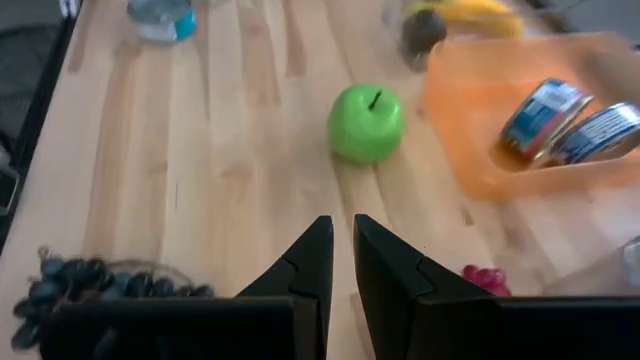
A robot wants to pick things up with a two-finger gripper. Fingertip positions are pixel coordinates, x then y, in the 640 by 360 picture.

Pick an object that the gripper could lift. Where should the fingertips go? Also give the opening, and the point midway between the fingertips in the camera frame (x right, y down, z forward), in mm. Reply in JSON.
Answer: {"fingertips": [[331, 100], [404, 144]], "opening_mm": 90, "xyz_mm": [50, -57, 334]}

